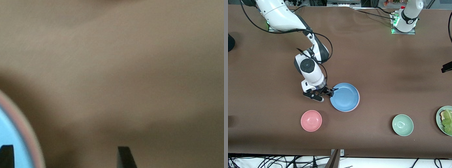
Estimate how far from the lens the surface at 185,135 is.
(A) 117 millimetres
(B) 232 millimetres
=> B
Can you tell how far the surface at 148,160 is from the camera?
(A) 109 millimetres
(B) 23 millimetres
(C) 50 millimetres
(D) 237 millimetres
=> D
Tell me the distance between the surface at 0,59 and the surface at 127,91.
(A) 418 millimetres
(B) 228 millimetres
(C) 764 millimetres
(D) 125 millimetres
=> D
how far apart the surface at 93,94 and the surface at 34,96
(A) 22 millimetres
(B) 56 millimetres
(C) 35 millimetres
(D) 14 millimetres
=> B
